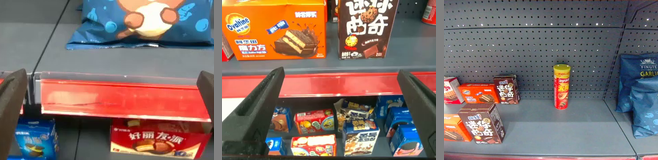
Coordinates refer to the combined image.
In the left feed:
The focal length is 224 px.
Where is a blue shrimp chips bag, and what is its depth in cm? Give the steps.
Pixel: (143, 2)
Edge pixels: (83, 5), (211, 5)
Apparent size = 211 − 83 = 128 px
Physical size ≈ 17.0 cm
Distance from the camera = focal length × physical size ÷ apparent size = 224 × 17.0 ÷ 128 = 29.8 cm
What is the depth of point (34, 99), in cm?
27.6
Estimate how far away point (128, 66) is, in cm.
27.6
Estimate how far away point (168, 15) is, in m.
0.298
